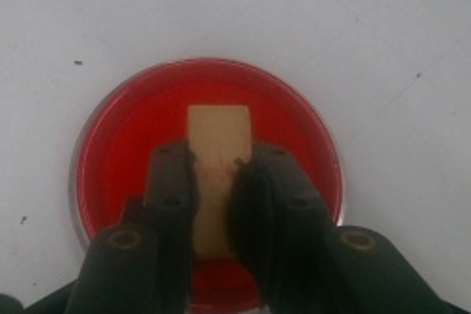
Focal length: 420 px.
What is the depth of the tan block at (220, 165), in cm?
9.7
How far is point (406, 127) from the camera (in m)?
0.14
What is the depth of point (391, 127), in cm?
14.0
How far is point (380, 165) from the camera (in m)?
0.14
